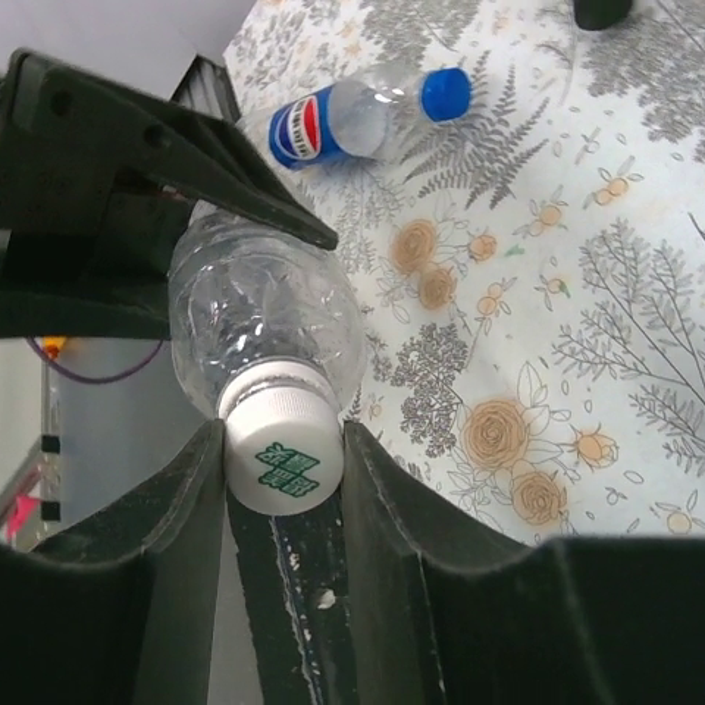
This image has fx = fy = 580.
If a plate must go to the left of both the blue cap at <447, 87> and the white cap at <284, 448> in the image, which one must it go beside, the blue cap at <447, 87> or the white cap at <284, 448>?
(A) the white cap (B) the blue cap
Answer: A
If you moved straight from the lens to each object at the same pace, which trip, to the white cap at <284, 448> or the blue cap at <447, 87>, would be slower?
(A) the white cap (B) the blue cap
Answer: B
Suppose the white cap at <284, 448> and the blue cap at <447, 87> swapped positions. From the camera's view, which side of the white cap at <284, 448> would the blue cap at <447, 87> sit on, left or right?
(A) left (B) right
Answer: A
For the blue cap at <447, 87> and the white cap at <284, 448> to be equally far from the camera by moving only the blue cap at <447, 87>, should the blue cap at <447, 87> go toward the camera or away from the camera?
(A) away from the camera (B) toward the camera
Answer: B
